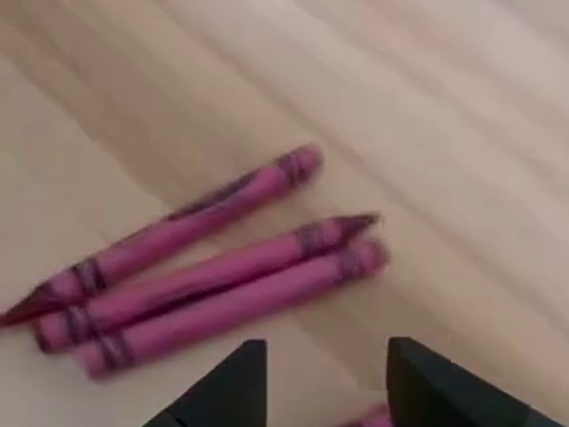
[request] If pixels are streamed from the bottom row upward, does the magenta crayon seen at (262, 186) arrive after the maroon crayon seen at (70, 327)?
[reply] yes
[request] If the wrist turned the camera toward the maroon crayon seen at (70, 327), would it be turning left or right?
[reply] left
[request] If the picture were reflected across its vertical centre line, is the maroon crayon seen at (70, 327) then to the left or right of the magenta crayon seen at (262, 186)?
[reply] right
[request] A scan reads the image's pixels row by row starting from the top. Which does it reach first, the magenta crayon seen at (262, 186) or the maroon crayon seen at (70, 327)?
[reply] the magenta crayon
